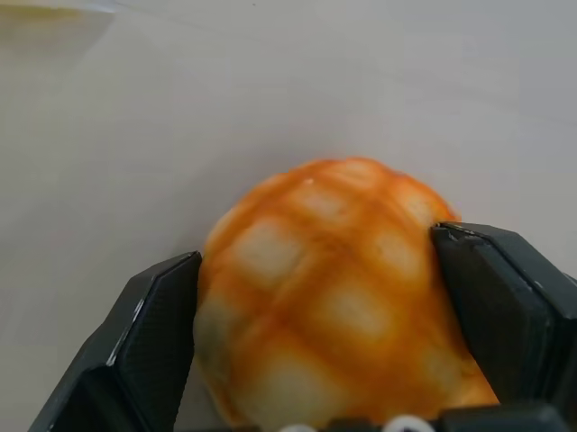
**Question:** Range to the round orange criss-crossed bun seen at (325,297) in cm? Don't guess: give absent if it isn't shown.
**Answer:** 7.1

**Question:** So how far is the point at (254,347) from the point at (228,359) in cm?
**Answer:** 0.8

